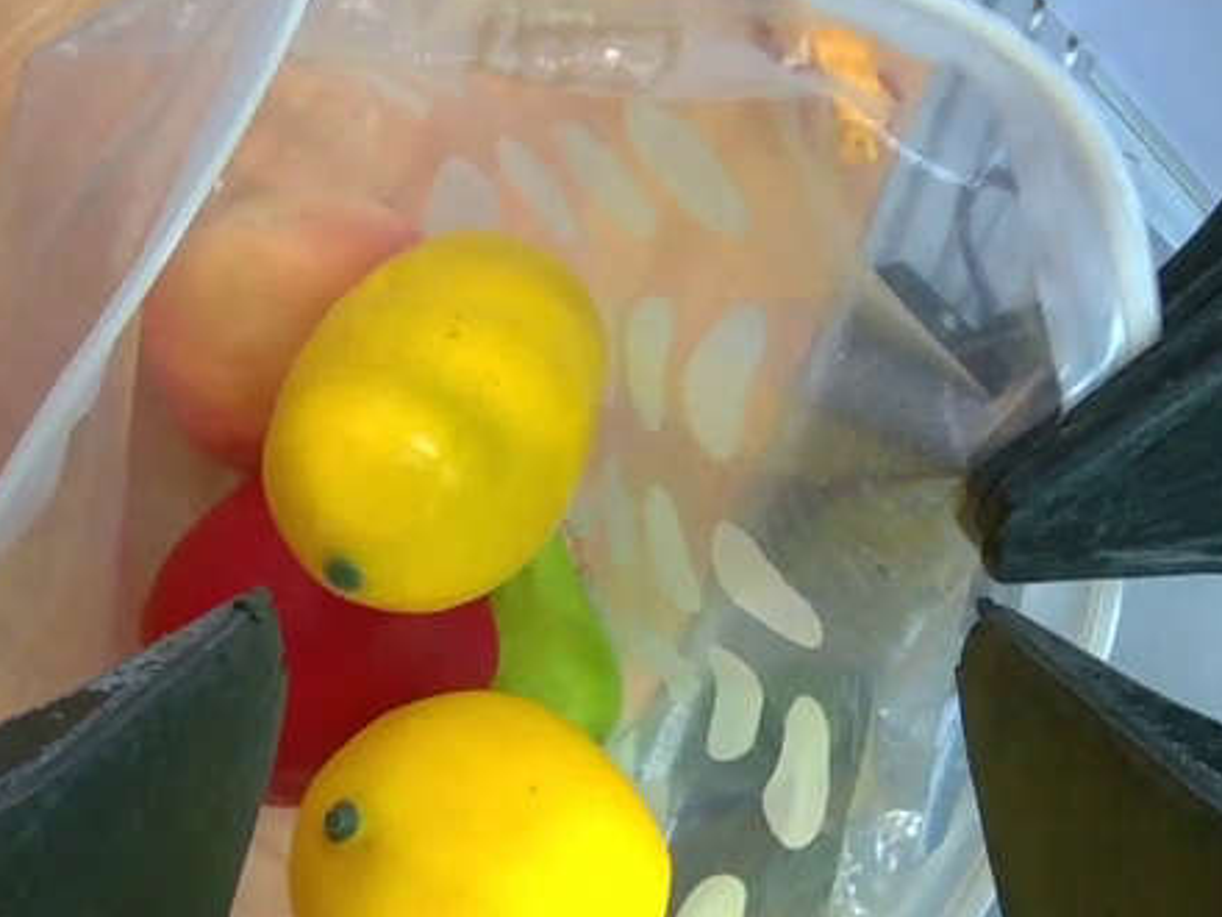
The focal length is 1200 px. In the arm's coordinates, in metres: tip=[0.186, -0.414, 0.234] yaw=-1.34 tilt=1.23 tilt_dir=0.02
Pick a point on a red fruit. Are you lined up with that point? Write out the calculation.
Red fruit: at (370, 662)
Going straight down, the gripper lands at: (347, 696)
Error right in the picture: about 0.004 m
Error up in the picture: about 0.006 m
Picture right, in the arm's axes = (cos(yaw), sin(yaw)) = (cos(-1.34), sin(-1.34)) = (0.229, -0.973)
Picture up, in the arm's axes = (-sin(yaw), cos(yaw)) = (0.973, 0.229)
Move = error right * picture right + error up * picture up = 0.004 * (0.229, -0.973) + 0.006 * (0.973, 0.229) = (0.007, -0.003) m
Target = tip + move = (0.186, -0.414) + (0.007, -0.003) = (0.193, -0.417) m
Length of the move = sqrt(0.007^2 + (-0.003)^2) = 0.008 m
Lined up (within 0.02 m)? 0.008 < 0.02, so yes
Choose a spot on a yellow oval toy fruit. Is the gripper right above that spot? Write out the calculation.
Yellow oval toy fruit: at (476, 835)
Going straight down, the gripper lands at: (347, 696)
Error right in the picture: about 0.013 m
Error up in the picture: about -0.026 m
Picture right, in the arm's axes = (cos(yaw), sin(yaw)) = (cos(-1.34), sin(-1.34)) = (0.229, -0.973)
Picture up, in the arm's axes = (-sin(yaw), cos(yaw)) = (0.973, 0.229)
Move = error right * picture right + error up * picture up = 0.013 * (0.229, -0.973) + (-0.026) * (0.973, 0.229) = (-0.022, -0.019) m
Target = tip + move = (0.186, -0.414) + (-0.022, -0.019) = (0.164, -0.433) m
Length of the move = sqrt((-0.022)^2 + (-0.019)^2) = 0.029 m
Lined up (within 0.02 m)? 0.029 >= 0.02, so no
